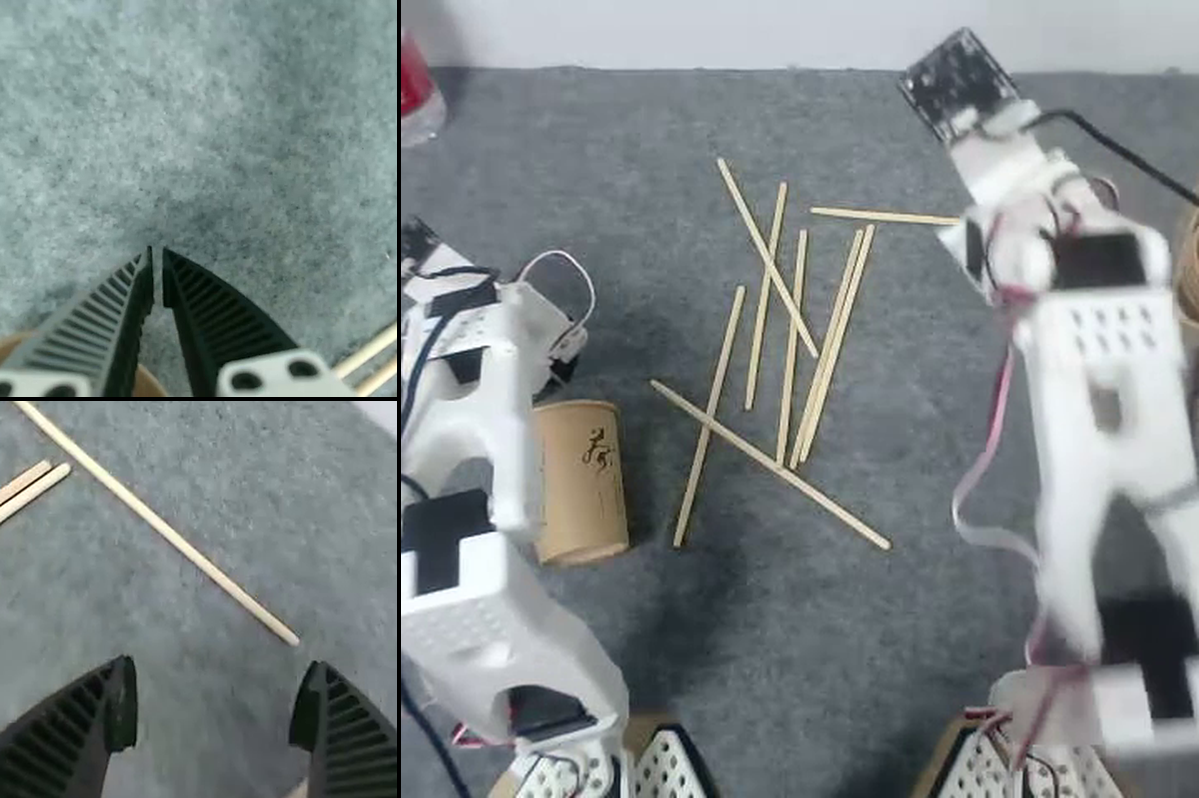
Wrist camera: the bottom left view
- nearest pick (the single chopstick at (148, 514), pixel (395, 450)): single chopstick at (148, 514)
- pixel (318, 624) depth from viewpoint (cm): 35.1
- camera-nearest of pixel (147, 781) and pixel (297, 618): pixel (147, 781)
